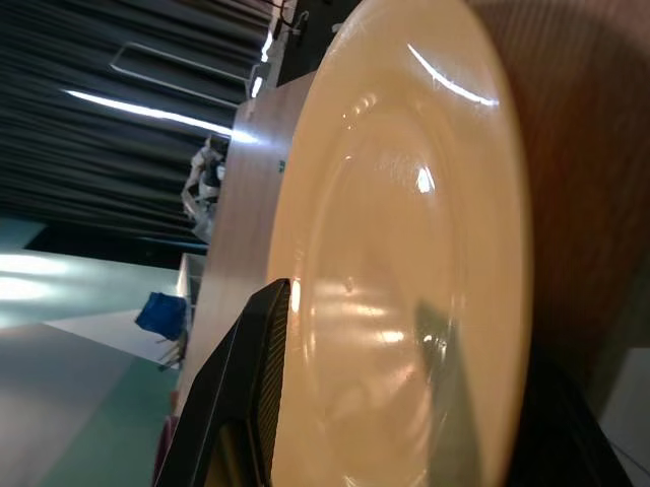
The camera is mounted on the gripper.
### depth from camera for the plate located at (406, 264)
The camera sees the plate located at (406, 264) at a depth of 0.136 m.

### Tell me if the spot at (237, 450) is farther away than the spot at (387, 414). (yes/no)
no

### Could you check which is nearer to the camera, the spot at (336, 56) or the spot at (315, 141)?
For the spot at (336, 56) versus the spot at (315, 141), closer to the camera is the spot at (336, 56).

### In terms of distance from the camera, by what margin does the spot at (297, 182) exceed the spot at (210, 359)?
The front-to-back separation from the spot at (210, 359) back to the spot at (297, 182) is 0.145 m.

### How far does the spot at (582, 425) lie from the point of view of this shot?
From where the picture was taken, the spot at (582, 425) is about 0.066 m away.

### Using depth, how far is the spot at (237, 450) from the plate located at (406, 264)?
The actual distance between the spot at (237, 450) and the plate located at (406, 264) is close to 0.085 m.

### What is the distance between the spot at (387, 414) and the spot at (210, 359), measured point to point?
From the spot at (387, 414) to the spot at (210, 359) it is 0.072 m.

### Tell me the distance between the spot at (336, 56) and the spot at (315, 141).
distance from the spot at (336, 56) to the spot at (315, 141) is roughly 0.044 m

